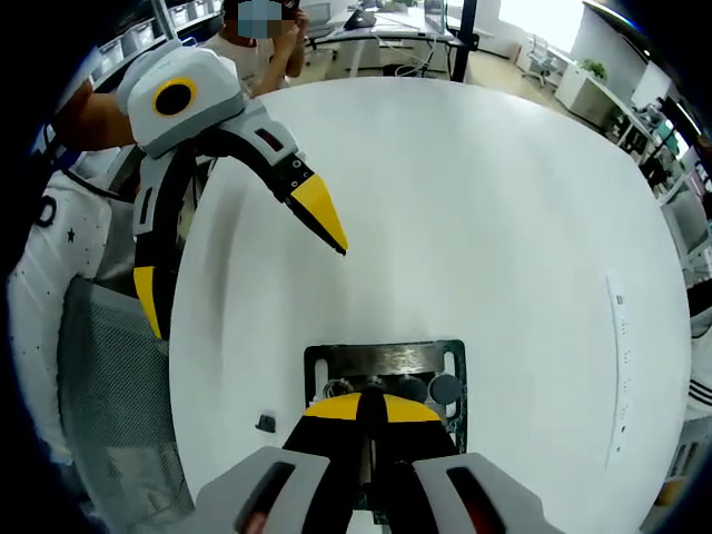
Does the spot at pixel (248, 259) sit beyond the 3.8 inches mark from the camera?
yes

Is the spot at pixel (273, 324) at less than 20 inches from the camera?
yes

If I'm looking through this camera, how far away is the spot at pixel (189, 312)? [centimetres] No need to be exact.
roughly 21 centimetres

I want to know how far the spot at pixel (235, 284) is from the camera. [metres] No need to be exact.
roughly 0.22 metres

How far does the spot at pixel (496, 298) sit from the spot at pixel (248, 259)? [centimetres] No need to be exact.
roughly 26 centimetres

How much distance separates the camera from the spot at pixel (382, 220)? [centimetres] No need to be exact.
roughly 24 centimetres

